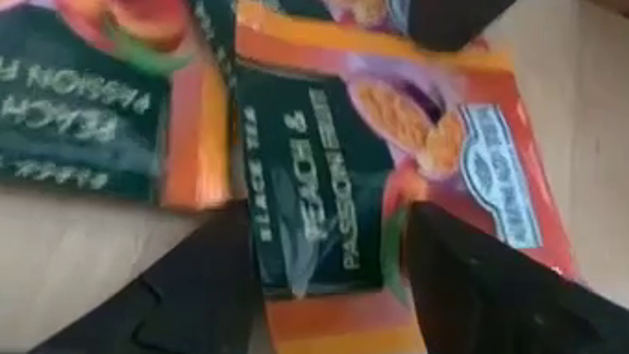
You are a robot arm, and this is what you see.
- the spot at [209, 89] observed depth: 10.9 centimeters.
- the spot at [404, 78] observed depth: 13.1 centimeters.
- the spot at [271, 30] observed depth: 11.8 centimeters.
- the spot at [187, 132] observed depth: 10.4 centimeters.
